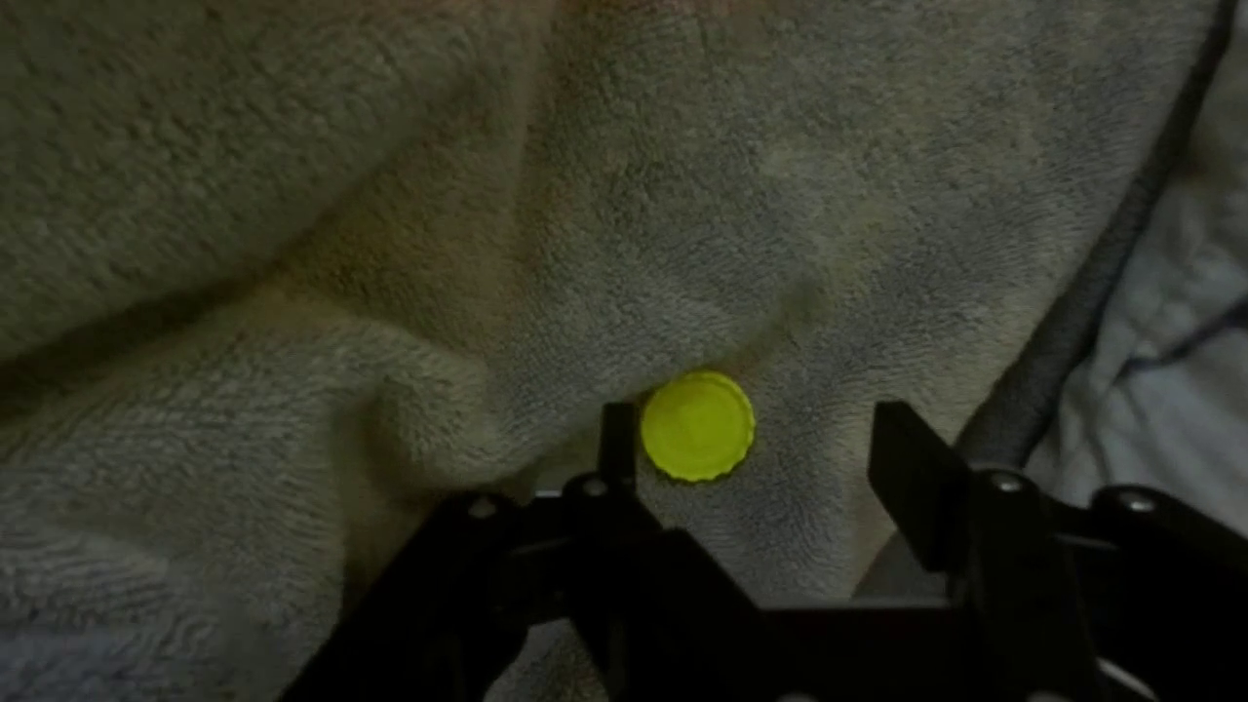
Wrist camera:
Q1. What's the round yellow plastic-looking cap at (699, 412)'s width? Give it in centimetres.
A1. about 3.0 cm

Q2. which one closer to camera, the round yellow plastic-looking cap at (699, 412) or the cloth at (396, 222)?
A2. the cloth

